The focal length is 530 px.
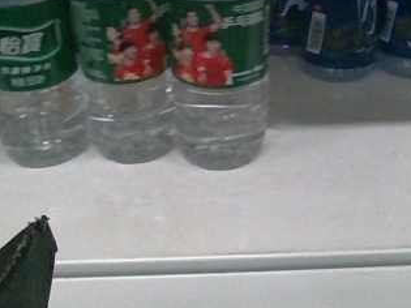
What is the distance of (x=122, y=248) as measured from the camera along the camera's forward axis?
11.64 inches

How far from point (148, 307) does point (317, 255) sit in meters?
0.098

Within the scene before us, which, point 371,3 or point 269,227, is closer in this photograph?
point 269,227

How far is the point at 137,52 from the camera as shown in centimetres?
31.8

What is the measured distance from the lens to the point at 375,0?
0.440 m

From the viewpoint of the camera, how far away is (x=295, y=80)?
46.8 cm

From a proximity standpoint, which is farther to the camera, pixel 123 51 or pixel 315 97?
pixel 315 97

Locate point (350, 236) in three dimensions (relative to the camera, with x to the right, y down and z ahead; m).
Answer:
(0.081, 0.046, 0.294)

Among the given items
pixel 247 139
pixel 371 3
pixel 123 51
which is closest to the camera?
pixel 123 51

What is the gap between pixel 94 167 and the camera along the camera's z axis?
1.182 ft

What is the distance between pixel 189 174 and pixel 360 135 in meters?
0.132

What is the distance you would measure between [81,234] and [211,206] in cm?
7.8

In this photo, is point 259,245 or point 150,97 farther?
point 150,97

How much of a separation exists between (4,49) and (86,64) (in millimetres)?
48

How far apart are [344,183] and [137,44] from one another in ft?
0.510

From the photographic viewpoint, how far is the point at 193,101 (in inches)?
12.91

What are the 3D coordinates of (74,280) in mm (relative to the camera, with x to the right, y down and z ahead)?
(-70, 68, 288)

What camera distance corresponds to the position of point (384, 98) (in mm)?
436

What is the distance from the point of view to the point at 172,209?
1.054 feet

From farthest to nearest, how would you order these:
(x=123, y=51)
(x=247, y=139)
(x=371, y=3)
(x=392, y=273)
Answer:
(x=371, y=3)
(x=247, y=139)
(x=123, y=51)
(x=392, y=273)

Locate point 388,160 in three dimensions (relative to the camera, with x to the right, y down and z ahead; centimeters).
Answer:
(12.4, 0.5, 35.5)

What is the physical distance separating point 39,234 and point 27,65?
0.244m

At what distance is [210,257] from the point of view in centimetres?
28.7
